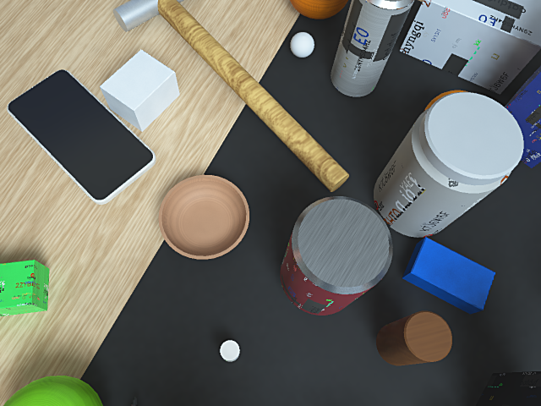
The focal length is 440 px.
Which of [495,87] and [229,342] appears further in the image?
[495,87]

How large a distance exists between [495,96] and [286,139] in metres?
0.258

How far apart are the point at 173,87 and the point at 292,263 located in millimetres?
247

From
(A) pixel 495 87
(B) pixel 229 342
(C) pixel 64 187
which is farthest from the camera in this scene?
(A) pixel 495 87

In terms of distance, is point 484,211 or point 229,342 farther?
point 484,211

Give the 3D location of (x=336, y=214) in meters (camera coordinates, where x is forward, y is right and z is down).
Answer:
(0.324, 0.048, 0.008)

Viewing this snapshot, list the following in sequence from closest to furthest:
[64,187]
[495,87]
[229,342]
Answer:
1. [229,342]
2. [64,187]
3. [495,87]

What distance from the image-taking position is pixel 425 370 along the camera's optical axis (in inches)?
15.43

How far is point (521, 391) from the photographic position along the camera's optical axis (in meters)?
0.335

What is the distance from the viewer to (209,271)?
1.356ft

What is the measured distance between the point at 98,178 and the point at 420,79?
1.222 ft

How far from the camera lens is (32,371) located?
14.71 inches

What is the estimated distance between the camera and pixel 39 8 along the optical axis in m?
0.521

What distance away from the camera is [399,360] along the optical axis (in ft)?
1.187

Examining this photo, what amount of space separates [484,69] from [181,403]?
46.2 cm

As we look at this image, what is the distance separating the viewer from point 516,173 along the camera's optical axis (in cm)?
47.4

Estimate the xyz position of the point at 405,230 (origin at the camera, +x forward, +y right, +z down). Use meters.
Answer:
(0.424, 0.129, 0.026)

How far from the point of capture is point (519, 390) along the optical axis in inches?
13.34

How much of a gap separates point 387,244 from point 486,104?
0.445 ft

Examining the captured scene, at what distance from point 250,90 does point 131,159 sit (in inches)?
5.57

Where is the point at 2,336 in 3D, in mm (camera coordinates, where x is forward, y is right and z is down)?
(383, -232, 115)

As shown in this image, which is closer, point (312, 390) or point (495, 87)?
point (312, 390)

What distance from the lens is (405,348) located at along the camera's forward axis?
0.332 meters
